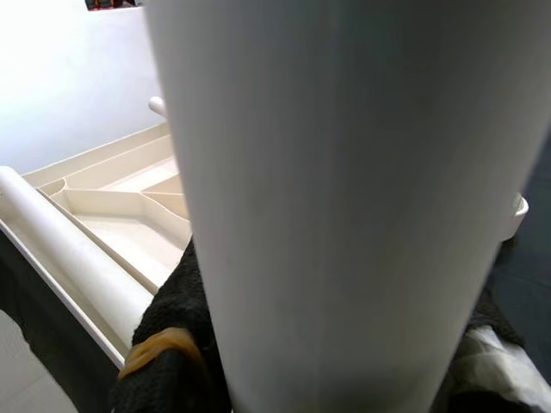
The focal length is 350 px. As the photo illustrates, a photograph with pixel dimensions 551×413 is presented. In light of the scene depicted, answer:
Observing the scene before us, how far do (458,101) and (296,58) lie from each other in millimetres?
18

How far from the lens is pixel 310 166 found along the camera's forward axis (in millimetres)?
41

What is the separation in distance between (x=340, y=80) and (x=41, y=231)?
349mm

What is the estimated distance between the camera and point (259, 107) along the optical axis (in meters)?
0.040

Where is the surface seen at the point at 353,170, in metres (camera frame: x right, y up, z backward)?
(0.009, 0.004, -0.041)

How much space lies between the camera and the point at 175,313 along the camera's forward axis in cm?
6.2

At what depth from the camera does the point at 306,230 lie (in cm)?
4.5

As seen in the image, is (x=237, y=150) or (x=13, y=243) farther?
(x=13, y=243)

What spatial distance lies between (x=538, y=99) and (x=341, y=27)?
2.6cm

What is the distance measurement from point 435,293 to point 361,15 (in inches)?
1.56

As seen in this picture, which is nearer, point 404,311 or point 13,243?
point 404,311

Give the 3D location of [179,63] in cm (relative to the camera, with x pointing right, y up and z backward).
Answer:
(-1.2, 1.7, -4.3)

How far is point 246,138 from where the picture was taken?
42mm

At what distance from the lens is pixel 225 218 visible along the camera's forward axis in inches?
1.96

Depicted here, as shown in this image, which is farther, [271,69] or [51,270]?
[51,270]

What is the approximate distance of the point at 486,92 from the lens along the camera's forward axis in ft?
0.124

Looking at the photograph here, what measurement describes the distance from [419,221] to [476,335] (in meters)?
0.034

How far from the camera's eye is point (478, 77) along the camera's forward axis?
0.037 metres

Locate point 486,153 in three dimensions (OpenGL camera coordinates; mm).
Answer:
(26, 6, -42)

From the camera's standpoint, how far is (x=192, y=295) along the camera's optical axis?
0.065 meters
